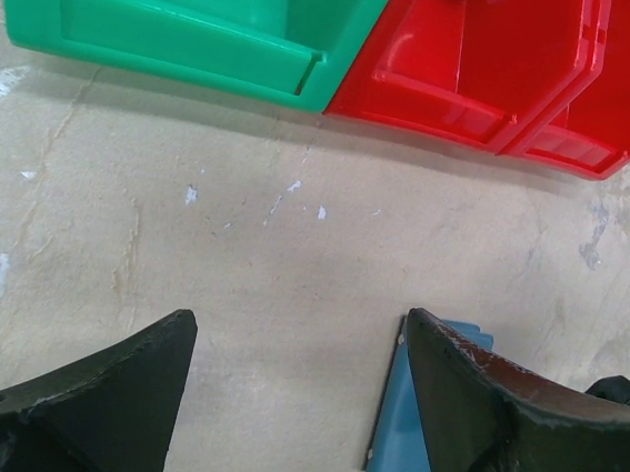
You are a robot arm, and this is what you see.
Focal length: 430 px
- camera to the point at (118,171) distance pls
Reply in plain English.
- Close to 18.8 cm.
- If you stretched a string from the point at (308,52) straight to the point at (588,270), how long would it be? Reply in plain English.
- ~32.7 cm
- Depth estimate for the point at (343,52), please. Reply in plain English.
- Close to 17.7 cm.
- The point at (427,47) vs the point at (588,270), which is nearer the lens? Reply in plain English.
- Pretty sure it's the point at (427,47).
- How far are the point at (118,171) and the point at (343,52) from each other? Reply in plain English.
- Approximately 10.8 cm.
